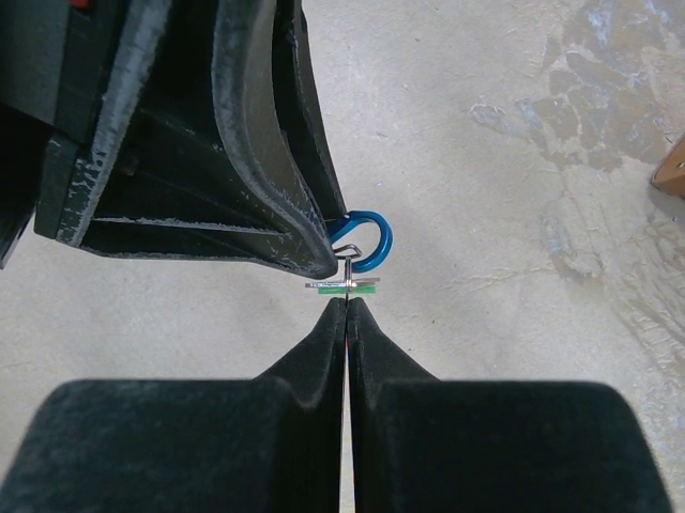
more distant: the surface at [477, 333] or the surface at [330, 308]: the surface at [477, 333]
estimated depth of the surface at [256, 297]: 0.24 m
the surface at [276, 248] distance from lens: 0.13 m
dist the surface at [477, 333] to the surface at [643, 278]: 0.10 m
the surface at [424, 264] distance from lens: 0.24 m
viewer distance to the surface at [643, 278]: 0.24 m
